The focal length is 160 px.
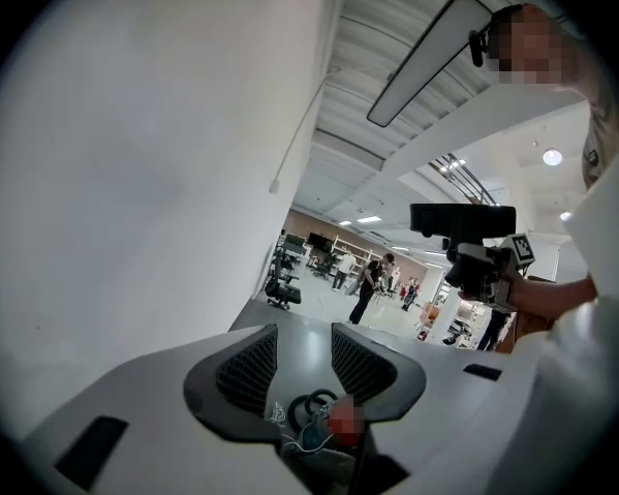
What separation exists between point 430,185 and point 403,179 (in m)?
0.550

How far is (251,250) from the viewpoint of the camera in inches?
46.44

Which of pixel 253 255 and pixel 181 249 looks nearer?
pixel 181 249

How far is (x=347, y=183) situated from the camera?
335.3 cm

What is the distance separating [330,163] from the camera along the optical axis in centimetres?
277.7

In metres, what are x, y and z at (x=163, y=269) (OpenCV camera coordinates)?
(-0.345, 0.051, 0.284)

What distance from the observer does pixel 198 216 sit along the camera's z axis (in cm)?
37.4

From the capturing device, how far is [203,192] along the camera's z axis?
351 millimetres

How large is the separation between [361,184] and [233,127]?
10.603 ft

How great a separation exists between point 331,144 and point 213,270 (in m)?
2.235

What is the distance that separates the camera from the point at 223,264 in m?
0.692

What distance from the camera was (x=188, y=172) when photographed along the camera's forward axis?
26.6 centimetres

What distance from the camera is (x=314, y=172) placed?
3402 mm

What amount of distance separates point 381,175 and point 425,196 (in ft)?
2.574

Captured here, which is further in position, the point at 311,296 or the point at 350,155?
the point at 311,296

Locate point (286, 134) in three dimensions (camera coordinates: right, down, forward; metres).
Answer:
(-0.141, -0.721, 0.861)

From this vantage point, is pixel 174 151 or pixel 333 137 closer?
pixel 174 151
